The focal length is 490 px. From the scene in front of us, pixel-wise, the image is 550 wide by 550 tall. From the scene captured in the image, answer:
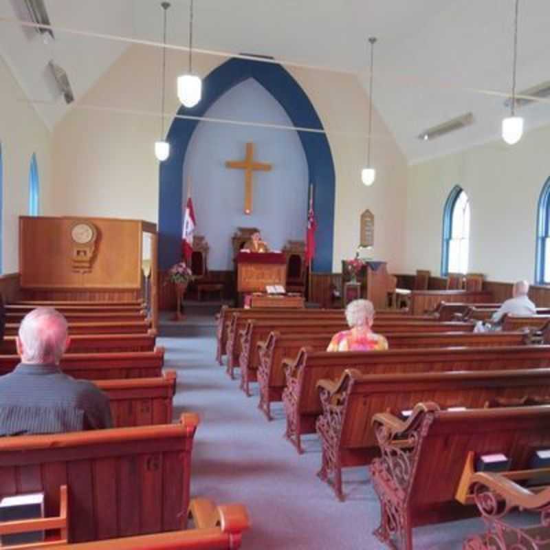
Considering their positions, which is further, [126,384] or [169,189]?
[169,189]

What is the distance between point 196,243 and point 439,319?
5.88 meters

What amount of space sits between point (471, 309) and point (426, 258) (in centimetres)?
488

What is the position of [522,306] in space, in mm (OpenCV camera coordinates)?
(2758, 356, 5430)

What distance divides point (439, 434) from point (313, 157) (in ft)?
31.3

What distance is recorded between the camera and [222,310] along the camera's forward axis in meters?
5.90

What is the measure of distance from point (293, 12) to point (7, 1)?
4759mm

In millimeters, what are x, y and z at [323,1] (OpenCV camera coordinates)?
(758, -4272, 7629)

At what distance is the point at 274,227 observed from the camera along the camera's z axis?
1112 centimetres

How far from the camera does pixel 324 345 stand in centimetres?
408

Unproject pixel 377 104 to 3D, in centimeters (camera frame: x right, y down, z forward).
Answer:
(227, -378, 1083)

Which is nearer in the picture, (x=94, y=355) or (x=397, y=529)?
(x=397, y=529)

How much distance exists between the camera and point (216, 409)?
4.17m

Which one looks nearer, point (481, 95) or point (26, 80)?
point (26, 80)

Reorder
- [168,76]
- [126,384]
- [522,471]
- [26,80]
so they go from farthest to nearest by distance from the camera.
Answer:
[168,76]
[26,80]
[126,384]
[522,471]

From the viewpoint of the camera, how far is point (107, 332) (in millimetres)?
3945

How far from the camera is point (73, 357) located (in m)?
2.82

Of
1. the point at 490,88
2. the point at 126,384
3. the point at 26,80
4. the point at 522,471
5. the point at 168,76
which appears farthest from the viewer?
the point at 168,76

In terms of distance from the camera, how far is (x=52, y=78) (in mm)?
6742

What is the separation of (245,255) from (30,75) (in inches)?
163

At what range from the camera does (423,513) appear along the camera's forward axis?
212cm

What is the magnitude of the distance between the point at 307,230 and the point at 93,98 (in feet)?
16.5

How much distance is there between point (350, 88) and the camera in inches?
426
